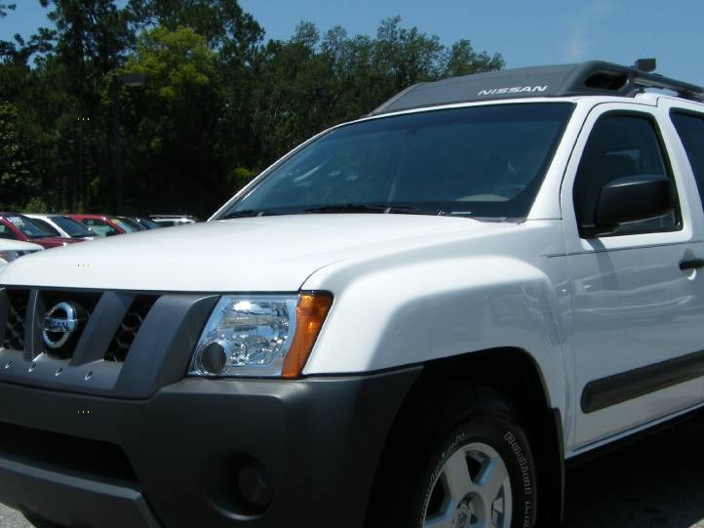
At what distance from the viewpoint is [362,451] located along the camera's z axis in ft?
8.01

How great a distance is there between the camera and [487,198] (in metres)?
3.47

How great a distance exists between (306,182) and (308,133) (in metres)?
58.4

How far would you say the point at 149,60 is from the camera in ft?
192

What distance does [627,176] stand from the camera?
3826 mm

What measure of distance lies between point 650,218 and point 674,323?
0.59m

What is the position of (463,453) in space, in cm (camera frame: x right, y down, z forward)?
(34, 57, 280)

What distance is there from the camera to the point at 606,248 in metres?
3.49

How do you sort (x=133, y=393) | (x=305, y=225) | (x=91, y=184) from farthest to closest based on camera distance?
1. (x=91, y=184)
2. (x=305, y=225)
3. (x=133, y=393)

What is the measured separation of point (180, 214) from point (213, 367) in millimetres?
60249

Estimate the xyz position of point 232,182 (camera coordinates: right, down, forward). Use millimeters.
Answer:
(-7852, -5317, 61927)

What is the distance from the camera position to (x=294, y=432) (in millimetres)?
2367

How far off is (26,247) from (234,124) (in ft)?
159

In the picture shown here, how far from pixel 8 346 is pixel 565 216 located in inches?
77.3

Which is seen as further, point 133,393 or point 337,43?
point 337,43

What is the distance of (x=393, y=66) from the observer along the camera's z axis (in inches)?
2388

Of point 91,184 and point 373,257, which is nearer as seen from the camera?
point 373,257

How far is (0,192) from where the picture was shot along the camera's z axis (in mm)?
58591

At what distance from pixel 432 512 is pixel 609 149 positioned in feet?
5.97

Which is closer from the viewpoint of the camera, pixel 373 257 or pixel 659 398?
pixel 373 257

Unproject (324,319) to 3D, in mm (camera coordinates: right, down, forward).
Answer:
(-74, 150, 2508)

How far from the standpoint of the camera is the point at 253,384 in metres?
2.44

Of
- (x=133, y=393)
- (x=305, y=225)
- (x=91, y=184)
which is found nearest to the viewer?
(x=133, y=393)
